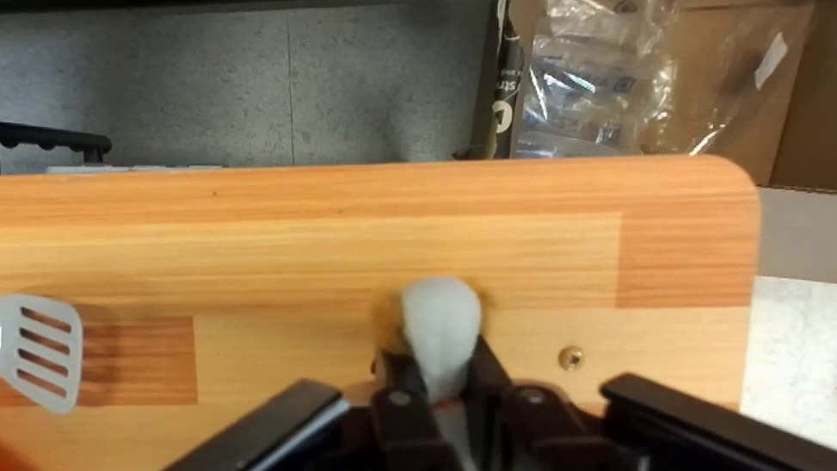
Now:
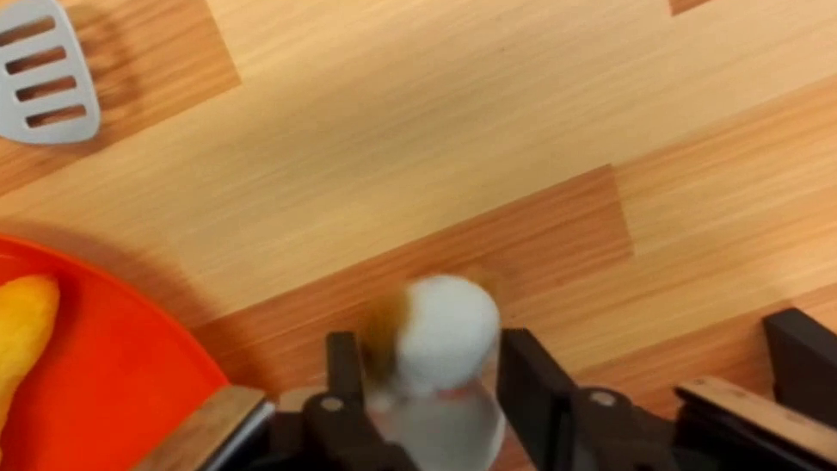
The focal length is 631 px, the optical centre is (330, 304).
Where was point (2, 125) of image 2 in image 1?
out of view
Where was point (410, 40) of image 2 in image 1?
hidden
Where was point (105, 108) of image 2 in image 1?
[84, 379]
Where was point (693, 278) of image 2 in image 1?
out of view
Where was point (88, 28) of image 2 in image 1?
[96, 322]
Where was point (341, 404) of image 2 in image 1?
on the gripper
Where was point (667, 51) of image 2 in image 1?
out of view
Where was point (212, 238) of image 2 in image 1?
out of view
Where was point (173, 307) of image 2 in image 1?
out of view
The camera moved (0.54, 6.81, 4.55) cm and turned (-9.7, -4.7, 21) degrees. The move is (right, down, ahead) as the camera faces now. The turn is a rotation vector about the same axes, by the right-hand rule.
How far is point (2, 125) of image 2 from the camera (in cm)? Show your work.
Match in image 1: out of view, so can't triangulate
Depth ≈ 17.4 cm
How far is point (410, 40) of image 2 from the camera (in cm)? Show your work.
Match in image 1: hidden, so can't triangulate
Depth ≈ 16.5 cm
